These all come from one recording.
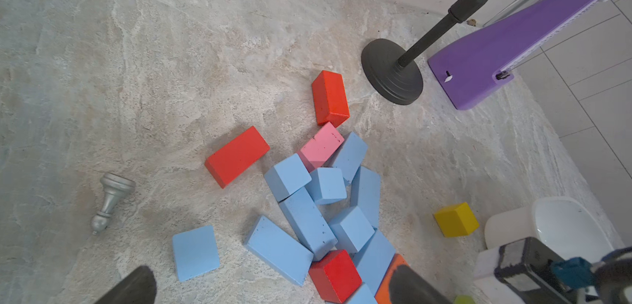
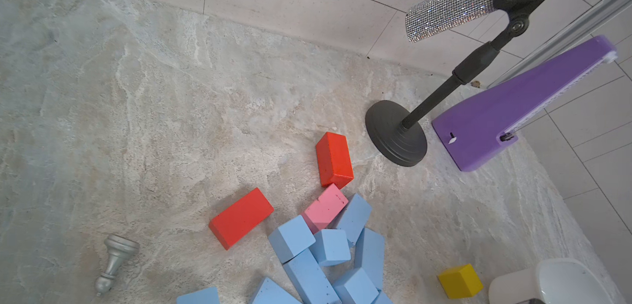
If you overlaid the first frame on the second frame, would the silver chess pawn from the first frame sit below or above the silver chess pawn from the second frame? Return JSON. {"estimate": "above"}
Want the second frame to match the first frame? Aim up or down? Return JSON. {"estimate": "down"}
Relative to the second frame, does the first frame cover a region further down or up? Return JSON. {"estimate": "down"}
